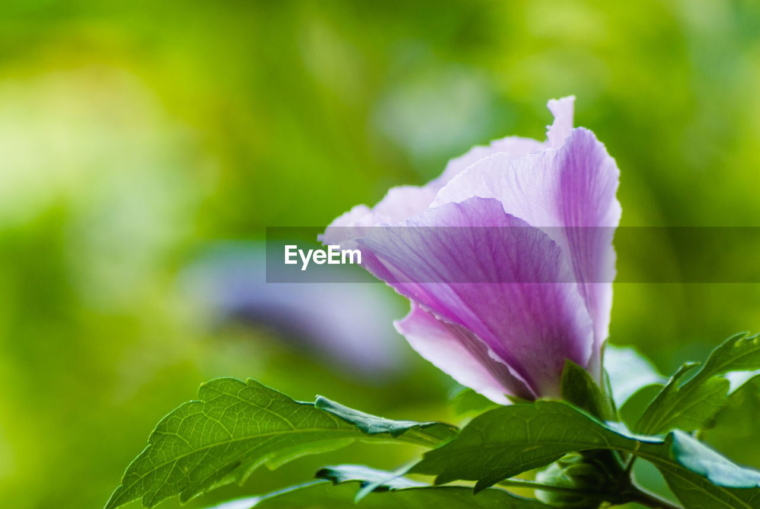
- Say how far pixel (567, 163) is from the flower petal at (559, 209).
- Around 0.4 inches.
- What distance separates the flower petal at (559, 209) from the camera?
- Around 8.1 inches.
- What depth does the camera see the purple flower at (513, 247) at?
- Around 7.8 inches.
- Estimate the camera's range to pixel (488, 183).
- Around 7.7 inches.
